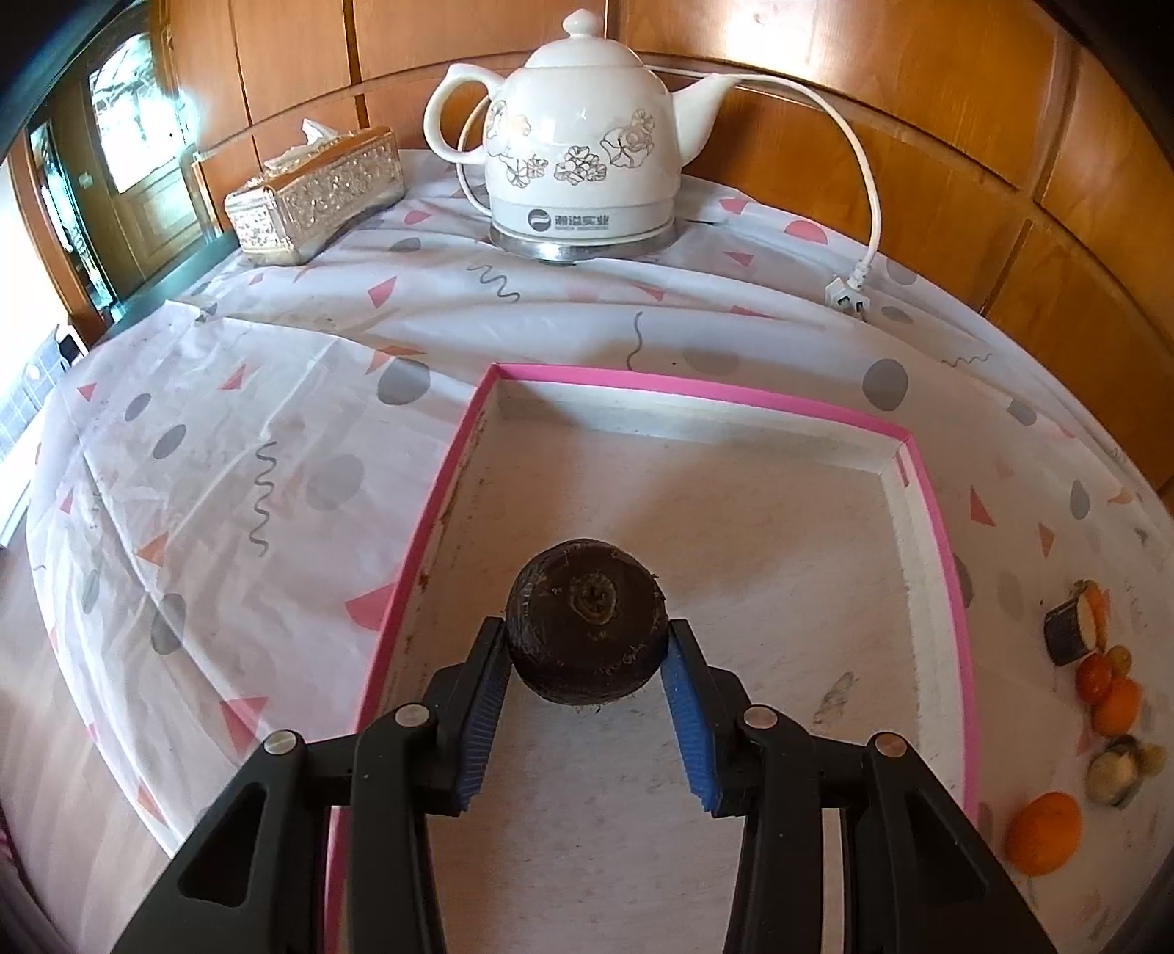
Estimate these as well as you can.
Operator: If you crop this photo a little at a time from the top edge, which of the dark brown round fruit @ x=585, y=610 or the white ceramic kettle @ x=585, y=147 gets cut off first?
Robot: The white ceramic kettle.
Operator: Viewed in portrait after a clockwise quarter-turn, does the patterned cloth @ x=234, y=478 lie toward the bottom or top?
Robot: Top.
